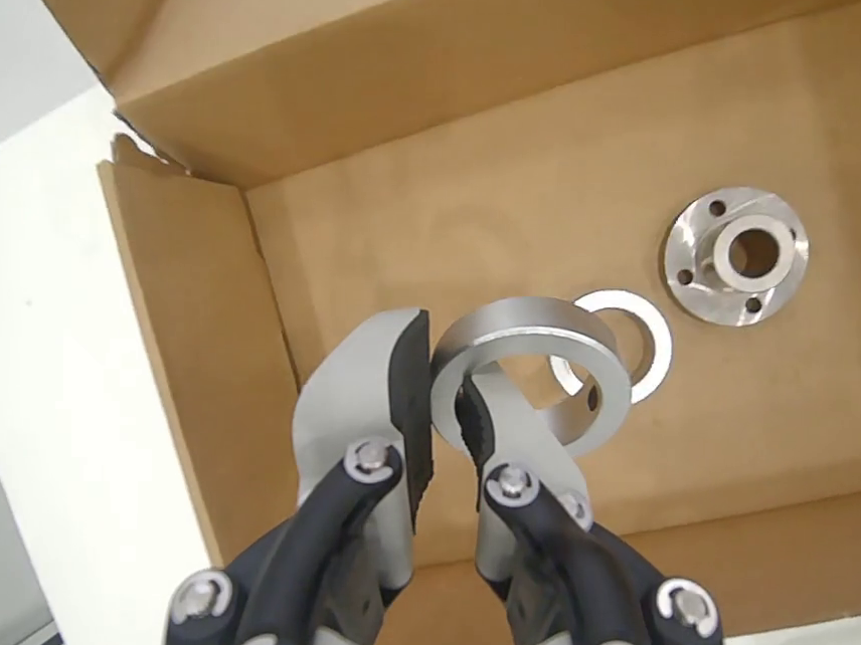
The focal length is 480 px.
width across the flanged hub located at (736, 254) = 58mm.
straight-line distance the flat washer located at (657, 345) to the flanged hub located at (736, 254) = 50mm.
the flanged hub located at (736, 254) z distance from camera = 194mm.
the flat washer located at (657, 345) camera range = 194mm.
